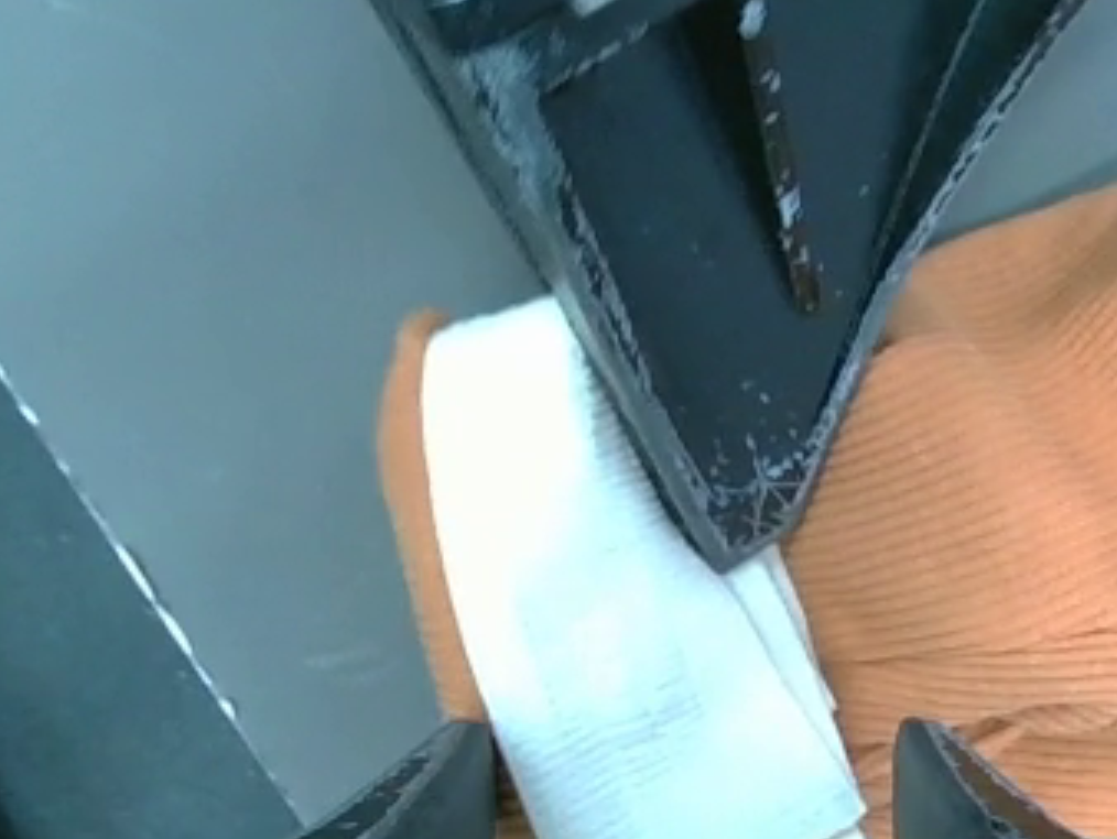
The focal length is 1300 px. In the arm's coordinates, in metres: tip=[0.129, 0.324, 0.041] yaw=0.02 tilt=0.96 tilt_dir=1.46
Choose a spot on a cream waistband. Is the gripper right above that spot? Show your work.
Cream waistband: pixel (646, 665)
Where the gripper would land: (690, 750)
Gap right in the picture ≈ -0.005 m
Gap up in the picture ≈ 0.010 m
Picture right, in the arm's axes = (cos(yaw), sin(yaw)) = (cos(0.02), sin(0.02)) = (1.000, 0.020)
Picture up, in the arm's axes = (-sin(yaw), cos(yaw)) = (-0.020, 1.000)
Move = gap right × picture right + gap up × picture up = -0.005 × (1.000, 0.020) + 0.010 × (-0.020, 1.000) = (-0.005, 0.010) m
Target = tip + move = (0.129, 0.324) + (-0.005, 0.010) = (0.124, 0.334) m
Distance to move = √((-0.005)² + 0.010²) = 0.011 m
Lined up (within 0.02 m)? 0.011 < 0.02, so yes
